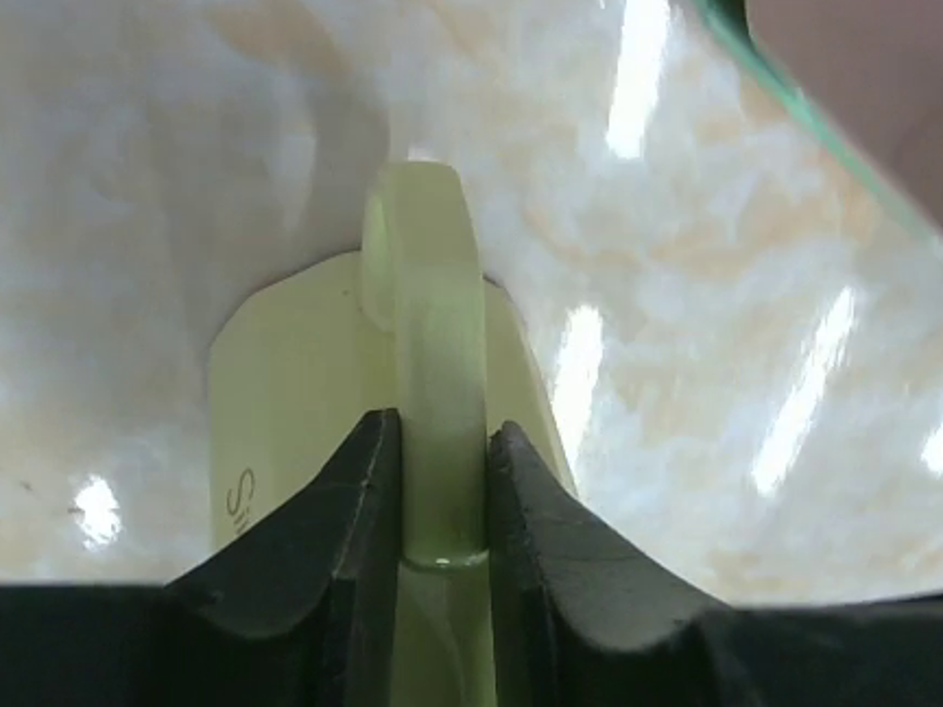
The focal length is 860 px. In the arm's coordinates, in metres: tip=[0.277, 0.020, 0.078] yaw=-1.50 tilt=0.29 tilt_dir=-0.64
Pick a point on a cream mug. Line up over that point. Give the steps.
Cream mug: at (457, 352)
Spot straight below the gripper: (442, 442)
Offset right in the image ≈ 0.002 m
Offset up in the image ≈ 0.027 m
Image right, in the arm's axes = (cos(yaw), sin(yaw)) = (cos(-1.50), sin(-1.50)) = (0.071, -0.997)
Image up, in the arm's axes = (-sin(yaw), cos(yaw)) = (0.997, 0.071)
Move = offset right × image right + offset up × image up = 0.002 × (0.071, -0.997) + 0.027 × (0.997, 0.071) = (0.027, 0.000) m
Target = tip + move = (0.277, 0.020) + (0.027, 0.000) = (0.304, 0.020) m
Length of the move = √(0.027² + 0.000²) = 0.027 m
Lined up before the move (within 0.02 m)? 0.027 ≥ 0.02, so no
